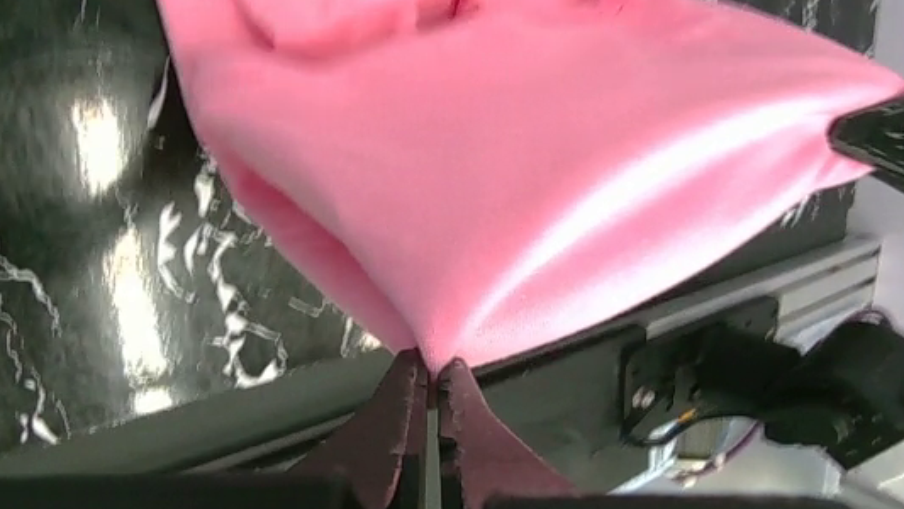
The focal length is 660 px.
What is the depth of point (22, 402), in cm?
24.7
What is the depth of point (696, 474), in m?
0.543
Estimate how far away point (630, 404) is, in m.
0.460
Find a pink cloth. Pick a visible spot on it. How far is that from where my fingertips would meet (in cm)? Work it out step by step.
Where the fingertips would meet: at (435, 375), depth: about 14.9 cm
Pink cloth: at (446, 12), depth: about 29.5 cm
Ahead = object depth - fingertip depth = 29.5 - 14.9 = 14.6 cm
Right of the fingertips: about 0.3 cm
Down from the fingertips: about -14.3 cm
Straight-line distance = sqrt(ahead^2 + right^2 + down^2) = sqrt(14.6^2 + 0.3^2 + (-14.3)^2) = 20.4 cm
